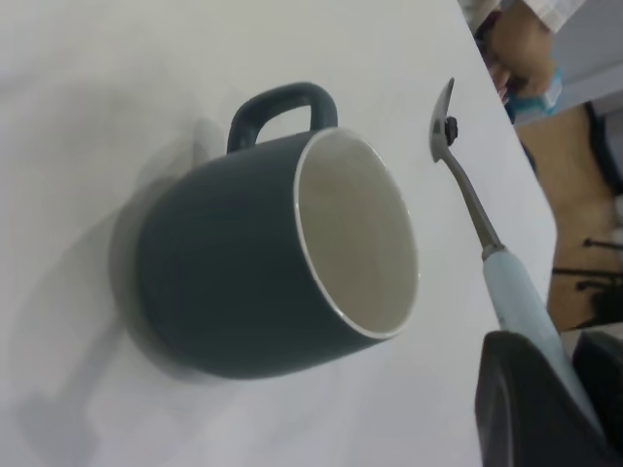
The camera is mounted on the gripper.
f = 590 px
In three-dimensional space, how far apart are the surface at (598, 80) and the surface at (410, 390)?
1453 millimeters

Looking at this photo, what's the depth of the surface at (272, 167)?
210 millimeters

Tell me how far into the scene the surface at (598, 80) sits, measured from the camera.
1579 millimeters

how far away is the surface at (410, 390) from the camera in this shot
402 millimeters

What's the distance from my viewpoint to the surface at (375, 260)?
257 millimeters

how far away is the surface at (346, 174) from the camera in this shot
255 millimeters

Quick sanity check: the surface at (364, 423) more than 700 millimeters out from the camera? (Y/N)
N

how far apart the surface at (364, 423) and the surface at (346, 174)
169 millimeters

